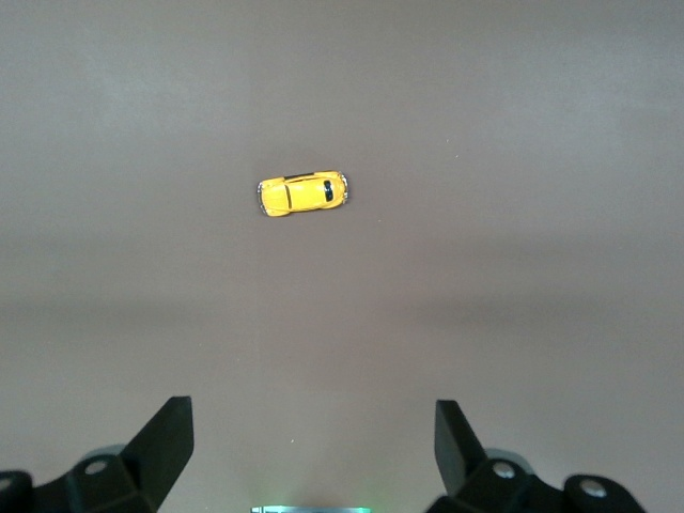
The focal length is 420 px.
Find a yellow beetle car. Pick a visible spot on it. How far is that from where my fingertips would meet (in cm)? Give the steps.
Where the fingertips would meet: pixel (317, 408), depth ≈ 16.4 cm
Yellow beetle car: pixel (322, 189), depth ≈ 50.6 cm
Ahead = object depth - fingertip depth = 50.6 - 16.4 = 34.2 cm
Right of the fingertips ≈ -1.7 cm
Down from the fingertips ≈ -14.3 cm
Total distance = √(ahead² + right² + down²) = √(34.2² + (-1.7)² + (-14.3)²) = 37.1 cm
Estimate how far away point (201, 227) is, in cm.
55.0
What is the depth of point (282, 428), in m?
0.626
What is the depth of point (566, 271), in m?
0.568
